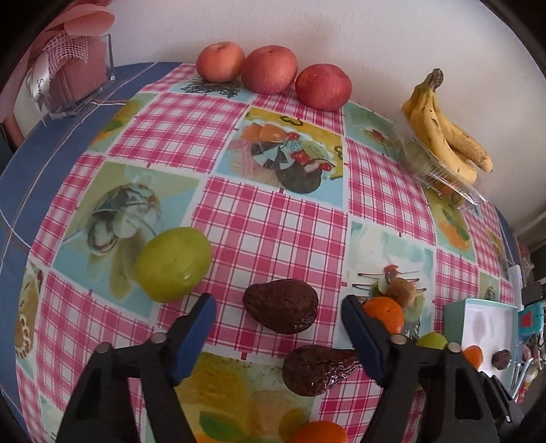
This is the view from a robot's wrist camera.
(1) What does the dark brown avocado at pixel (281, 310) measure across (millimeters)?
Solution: Somewhere near 44 millimeters.
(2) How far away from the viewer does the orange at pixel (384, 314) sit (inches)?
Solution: 4.8 inches, roughly.
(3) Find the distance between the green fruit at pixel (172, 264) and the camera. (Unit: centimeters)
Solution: I'd say 10.0 centimeters.
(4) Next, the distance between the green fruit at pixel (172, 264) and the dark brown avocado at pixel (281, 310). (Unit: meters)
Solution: Close to 0.064 meters.
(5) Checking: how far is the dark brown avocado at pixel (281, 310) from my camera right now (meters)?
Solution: Approximately 0.114 meters.
